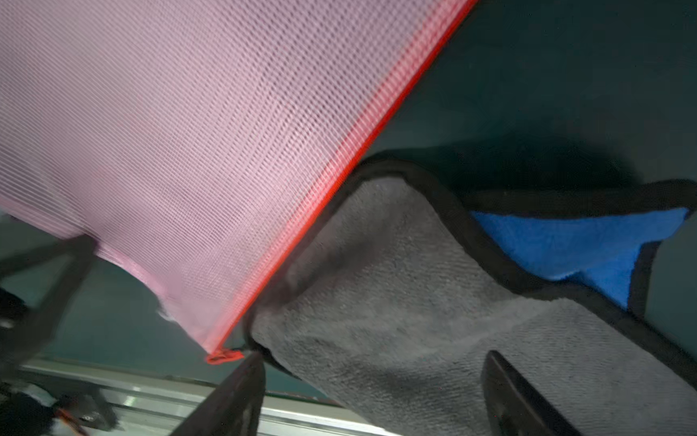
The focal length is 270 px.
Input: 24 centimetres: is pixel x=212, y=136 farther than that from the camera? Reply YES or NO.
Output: NO.
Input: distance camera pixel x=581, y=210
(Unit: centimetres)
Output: 9.9
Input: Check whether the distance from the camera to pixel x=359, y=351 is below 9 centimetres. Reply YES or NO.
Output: NO.
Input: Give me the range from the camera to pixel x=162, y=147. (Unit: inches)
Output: 6.1
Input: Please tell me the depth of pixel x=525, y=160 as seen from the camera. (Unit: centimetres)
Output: 12.7
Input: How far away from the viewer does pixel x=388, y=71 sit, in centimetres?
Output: 12.1
